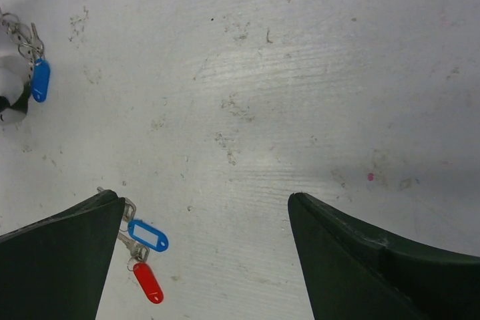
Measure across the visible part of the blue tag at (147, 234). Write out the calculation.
True size ≈ 4.8 cm
Edge pixels: (128, 224), (168, 246)
Size in the image = √((168 − 128)² + (246 − 224)²) = 46 px
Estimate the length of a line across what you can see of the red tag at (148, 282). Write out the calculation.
True size ≈ 4.8 cm
Edge pixels: (138, 263), (159, 302)
Size in the image = √((159 − 138)² + (302 − 263)²) = 44 px
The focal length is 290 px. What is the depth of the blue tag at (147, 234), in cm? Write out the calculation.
Depth = focal length × true size ÷ size in the image = 290 × 4.8 ÷ 46 = 30.3 cm
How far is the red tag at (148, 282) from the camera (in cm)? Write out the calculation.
Depth = focal length × true size ÷ size in the image = 290 × 4.8 ÷ 44 = 31.6 cm
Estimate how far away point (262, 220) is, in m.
0.24
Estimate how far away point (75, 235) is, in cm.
9.5
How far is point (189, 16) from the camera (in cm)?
22.5
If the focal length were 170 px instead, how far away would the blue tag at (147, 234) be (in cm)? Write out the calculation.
Depth = focal length × true size ÷ size in the image = 170 × 4.8 ÷ 46 = 17.7 cm
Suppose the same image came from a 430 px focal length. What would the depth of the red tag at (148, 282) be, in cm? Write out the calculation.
Depth = focal length × true size ÷ size in the image = 430 × 4.8 ÷ 44 = 46.9 cm
